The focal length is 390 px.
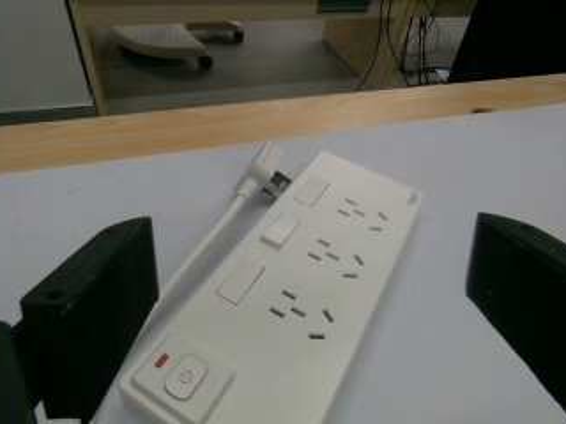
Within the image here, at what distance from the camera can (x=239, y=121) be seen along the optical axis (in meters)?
0.400

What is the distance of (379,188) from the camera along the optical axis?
0.280m

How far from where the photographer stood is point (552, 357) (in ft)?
0.248

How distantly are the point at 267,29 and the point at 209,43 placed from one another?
1.292 ft

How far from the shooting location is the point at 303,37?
211.9cm

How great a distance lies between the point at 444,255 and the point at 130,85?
158.9cm

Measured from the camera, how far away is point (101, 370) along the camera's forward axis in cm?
7.2

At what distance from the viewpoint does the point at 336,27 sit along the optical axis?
197.3cm

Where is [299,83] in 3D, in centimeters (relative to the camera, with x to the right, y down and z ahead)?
(7.5, -58.1, 174.2)

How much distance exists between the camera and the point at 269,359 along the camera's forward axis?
0.181m

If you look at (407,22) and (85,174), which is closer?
(85,174)

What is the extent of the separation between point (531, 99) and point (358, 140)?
32.3cm

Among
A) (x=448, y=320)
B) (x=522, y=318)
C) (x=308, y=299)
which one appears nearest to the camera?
(x=522, y=318)

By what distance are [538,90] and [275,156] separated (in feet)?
1.556

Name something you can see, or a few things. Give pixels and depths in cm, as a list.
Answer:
- strip (287, 292): 20.8 cm

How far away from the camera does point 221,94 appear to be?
160.0 centimetres

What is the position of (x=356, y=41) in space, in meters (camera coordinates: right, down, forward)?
(0.347, -0.808, 1.822)

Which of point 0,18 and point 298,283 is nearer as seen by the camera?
point 298,283
